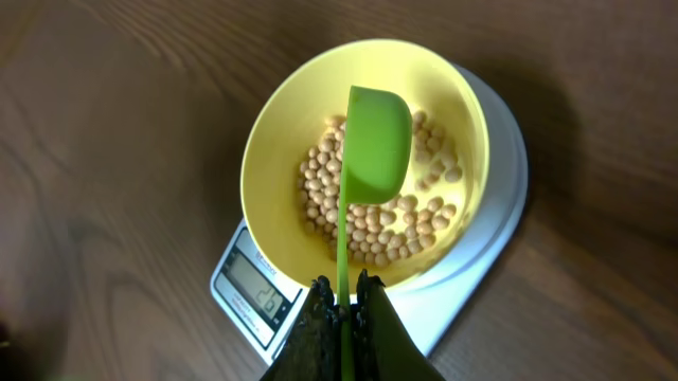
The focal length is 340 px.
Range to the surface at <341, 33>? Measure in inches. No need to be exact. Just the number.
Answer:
11
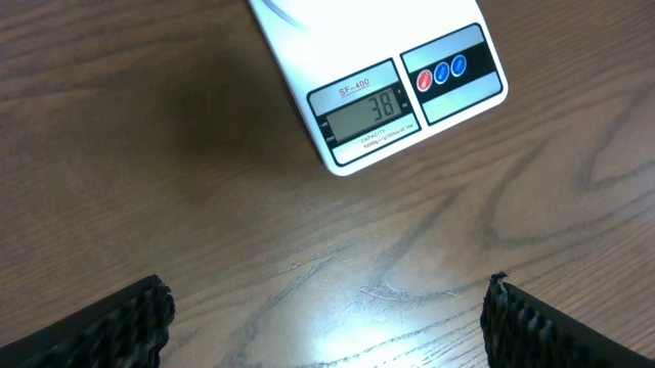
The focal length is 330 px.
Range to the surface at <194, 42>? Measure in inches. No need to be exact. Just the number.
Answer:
9
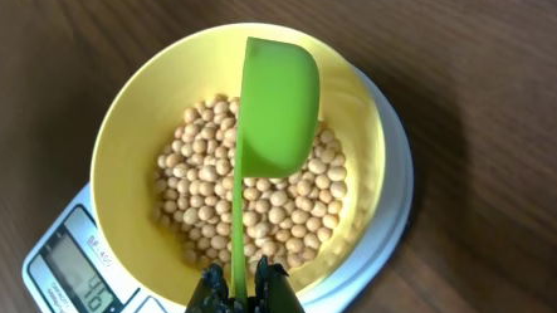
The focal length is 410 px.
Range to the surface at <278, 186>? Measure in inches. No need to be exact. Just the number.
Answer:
7
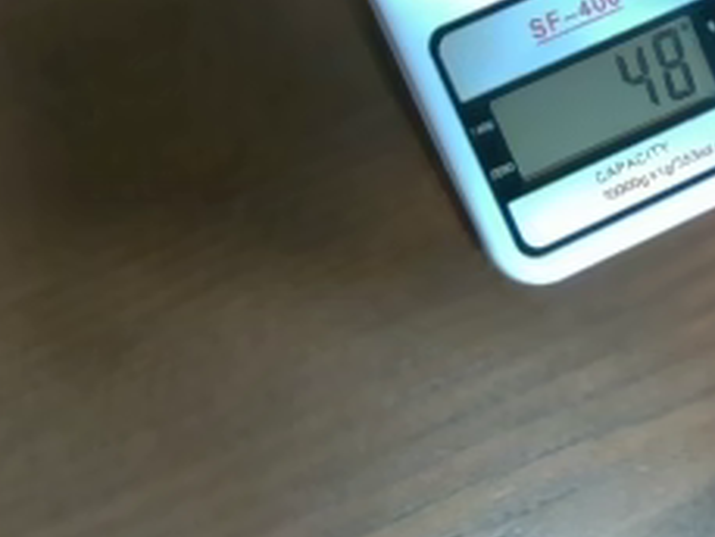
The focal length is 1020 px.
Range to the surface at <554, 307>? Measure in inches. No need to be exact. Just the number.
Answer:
9
